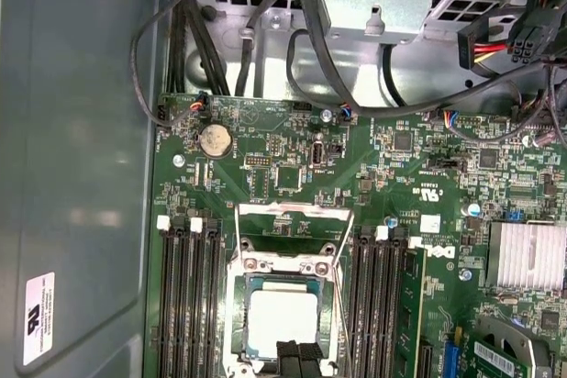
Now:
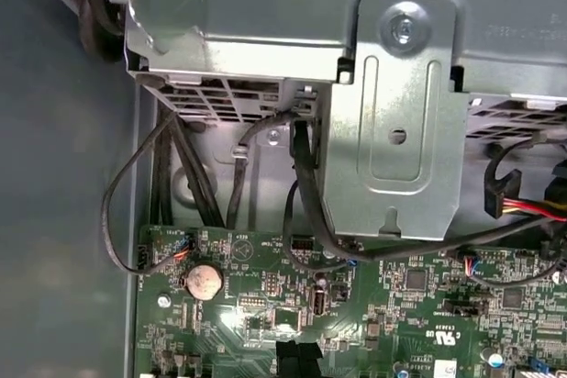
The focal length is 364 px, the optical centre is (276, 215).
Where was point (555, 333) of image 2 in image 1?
[526, 191]
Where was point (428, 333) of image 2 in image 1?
[414, 190]
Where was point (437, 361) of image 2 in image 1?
[423, 216]
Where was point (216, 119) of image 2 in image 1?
[227, 0]
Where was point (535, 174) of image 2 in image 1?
[506, 55]
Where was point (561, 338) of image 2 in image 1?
[532, 195]
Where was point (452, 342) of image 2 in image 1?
[436, 199]
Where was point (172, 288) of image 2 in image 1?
[186, 149]
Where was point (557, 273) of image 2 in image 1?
[526, 137]
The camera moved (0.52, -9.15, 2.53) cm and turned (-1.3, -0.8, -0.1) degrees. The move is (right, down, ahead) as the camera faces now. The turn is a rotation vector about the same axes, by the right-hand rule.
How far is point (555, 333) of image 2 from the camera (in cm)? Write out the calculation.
Same point in image 1: (526, 191)
Lens distortion: small
Without the rotation = (526, 191) rotated by (1.3, 0.8, 0.1) degrees = (534, 183)
Disparity in y = 183 - 333 = -150 px
Pixels from centre = 183 - 215 = -32 px
Depth = (focal length * move down - pixels from centre * move ahead) / disparity = (364 * (-9.15) - (-32) * 2.53) / (-150) = (-3330.6 - (-80.96)) / (-150) = -3249.64 / (-150) = 21.7 cm
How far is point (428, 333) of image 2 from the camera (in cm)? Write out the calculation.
Same point in image 1: (414, 190)
Lens distortion: small
Without the rotation = (414, 190) rotated by (1.3, 0.8, 0.1) degrees = (420, 182)
Disparity in y = 182 - 333 = -151 px
Pixels from centre = 182 - 215 = -33 px
Depth = (focal length * move down - pixels from centre * move ahead) / disparity = (364 * (-9.15) - (-33) * 2.53) / (-151) = (-3330.6 - (-83.49)) / (-151) = -3247.11 / (-151) = 21.5 cm
